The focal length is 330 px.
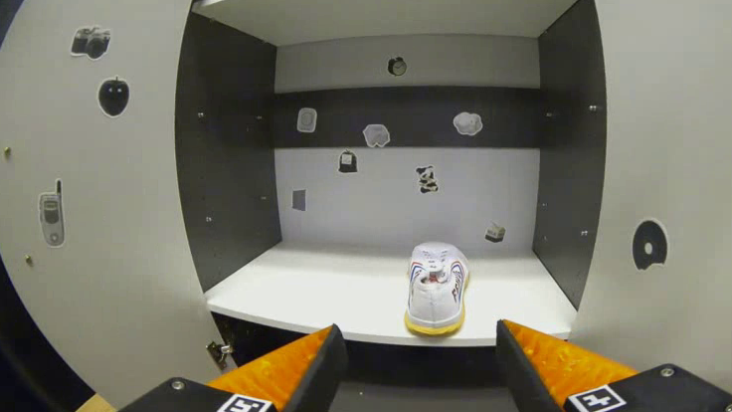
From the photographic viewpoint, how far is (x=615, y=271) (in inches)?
8.06

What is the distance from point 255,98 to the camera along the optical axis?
1.658ft

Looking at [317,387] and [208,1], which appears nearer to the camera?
[317,387]

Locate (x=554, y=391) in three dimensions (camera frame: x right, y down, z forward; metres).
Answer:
(0.060, 0.075, 0.077)

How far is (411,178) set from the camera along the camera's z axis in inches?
21.96

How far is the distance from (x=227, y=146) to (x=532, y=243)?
1.845 feet

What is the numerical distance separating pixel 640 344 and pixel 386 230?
482 mm

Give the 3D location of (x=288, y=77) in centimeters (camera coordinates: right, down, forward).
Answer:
(-15.6, -27.3, 55.2)

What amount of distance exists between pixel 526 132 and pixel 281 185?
1.552ft

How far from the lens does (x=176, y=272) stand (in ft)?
1.121

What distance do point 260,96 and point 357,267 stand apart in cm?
37.7

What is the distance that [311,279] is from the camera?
1.567 ft

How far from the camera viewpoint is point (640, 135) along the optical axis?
16.7 cm

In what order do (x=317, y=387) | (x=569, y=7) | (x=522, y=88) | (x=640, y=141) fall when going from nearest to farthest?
(x=317, y=387) → (x=640, y=141) → (x=569, y=7) → (x=522, y=88)

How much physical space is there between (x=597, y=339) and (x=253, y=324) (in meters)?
0.525

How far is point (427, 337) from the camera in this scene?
0.325m

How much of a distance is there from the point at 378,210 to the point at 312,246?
6.06 inches

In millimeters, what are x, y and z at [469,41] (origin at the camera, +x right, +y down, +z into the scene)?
(174, -326, 464)

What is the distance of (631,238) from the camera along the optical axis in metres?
0.185

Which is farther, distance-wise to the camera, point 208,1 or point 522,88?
point 522,88

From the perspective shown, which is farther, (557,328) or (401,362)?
(401,362)

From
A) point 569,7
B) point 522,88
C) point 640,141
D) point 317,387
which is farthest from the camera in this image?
point 522,88

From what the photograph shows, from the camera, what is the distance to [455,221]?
56.1cm
